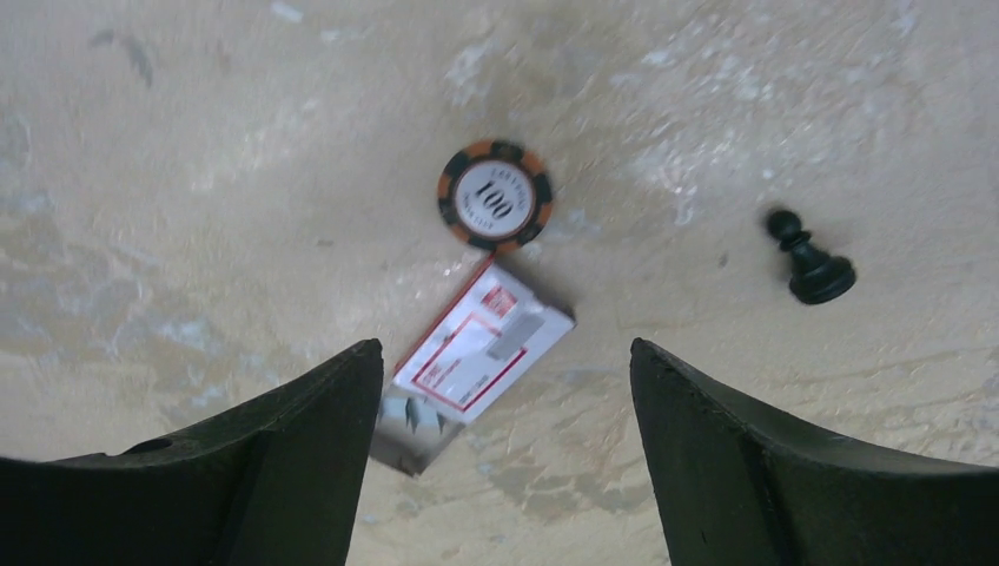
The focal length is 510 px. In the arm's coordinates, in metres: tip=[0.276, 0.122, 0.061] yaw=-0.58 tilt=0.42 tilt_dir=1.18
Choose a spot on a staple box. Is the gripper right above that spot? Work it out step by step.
Staple box: at (483, 336)
Going straight down, the gripper lands at: (513, 315)
Offset right in the picture ≈ -0.011 m
Offset up in the picture ≈ -0.010 m
Picture right, in the arm's axes = (cos(yaw), sin(yaw)) = (cos(-0.58), sin(-0.58)) = (0.836, -0.548)
Picture up, in the arm's axes = (-sin(yaw), cos(yaw)) = (0.548, 0.836)
Move = offset right · picture right + offset up · picture up = -0.011 · (0.836, -0.548) + (-0.010) · (0.548, 0.836) = (-0.015, -0.002) m
Target = tip + move = (0.276, 0.122) + (-0.015, -0.002) = (0.261, 0.120) m
Length of the move = √((-0.015)² + (-0.002)²) = 0.015 m
Lined up (within 0.02 m)? 0.015 < 0.02, so yes
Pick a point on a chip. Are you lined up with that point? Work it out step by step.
Chip: at (495, 197)
Going straight down, the gripper lands at: (513, 315)
Offset right in the picture ≈ -0.007 m
Offset up in the picture ≈ 0.042 m
Picture right, in the arm's axes = (cos(yaw), sin(yaw)) = (cos(-0.58), sin(-0.58)) = (0.836, -0.548)
Picture up, in the arm's axes = (-sin(yaw), cos(yaw)) = (0.548, 0.836)
Move = offset right · picture right + offset up · picture up = -0.007 · (0.836, -0.548) + 0.042 · (0.548, 0.836) = (0.017, 0.039) m
Target = tip + move = (0.276, 0.122) + (0.017, 0.039) = (0.293, 0.161) m
Length of the move = √(0.017² + 0.039²) = 0.043 m
Lined up (within 0.02 m)? 0.043 ≥ 0.02, so no
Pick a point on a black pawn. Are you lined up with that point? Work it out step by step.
Black pawn: at (807, 260)
Going straight down, the gripper lands at: (513, 315)
Offset right in the picture ≈ 0.099 m
Offset up in the picture ≈ 0.024 m
Picture right, in the arm's axes = (cos(yaw), sin(yaw)) = (cos(-0.58), sin(-0.58)) = (0.836, -0.548)
Picture up, in the arm's axes = (-sin(yaw), cos(yaw)) = (0.548, 0.836)
Move = offset right · picture right + offset up · picture up = 0.099 · (0.836, -0.548) + 0.024 · (0.548, 0.836) = (0.096, -0.034) m
Target = tip + move = (0.276, 0.122) + (0.096, -0.034) = (0.372, 0.088) m
Length of the move = √(0.096² + (-0.034)²) = 0.102 m
Lined up (within 0.02 m)? 0.102 ≥ 0.02, so no
